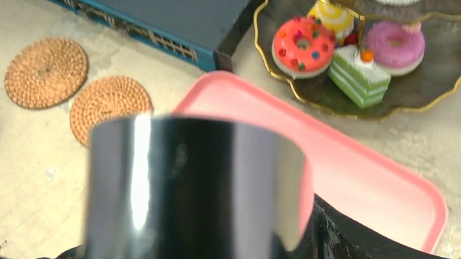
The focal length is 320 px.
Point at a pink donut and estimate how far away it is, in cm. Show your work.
Location: (395, 48)
Edges: (364, 41), (423, 56)
Size in pixels = √((423 − 364)² + (56 − 41)²) = 61 px
Actual size ≈ 6.8 cm
Distance from the camera = focal length × actual size ÷ size in pixels = 320 × 6.8 ÷ 61 = 35.7 cm
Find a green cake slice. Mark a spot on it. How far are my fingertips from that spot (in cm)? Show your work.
Where the fingertips would meet: at (242, 193), depth ≈ 15.0 cm
Green cake slice: at (357, 75), depth ≈ 32.3 cm
Forward = object depth − fingertip depth = 32.3 − 15.0 = 17.3 cm
Right of the fingertips ≈ 11.7 cm
Down from the fingertips ≈ -10.4 cm
Total distance = √(forward² + right² + down²) = √(17.3² + 11.7² + (-10.4)²) = 23.3 cm
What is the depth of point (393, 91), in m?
0.34
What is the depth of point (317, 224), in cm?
10.4
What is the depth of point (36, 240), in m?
0.33
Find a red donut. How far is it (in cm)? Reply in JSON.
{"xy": [302, 45], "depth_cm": 33.6}
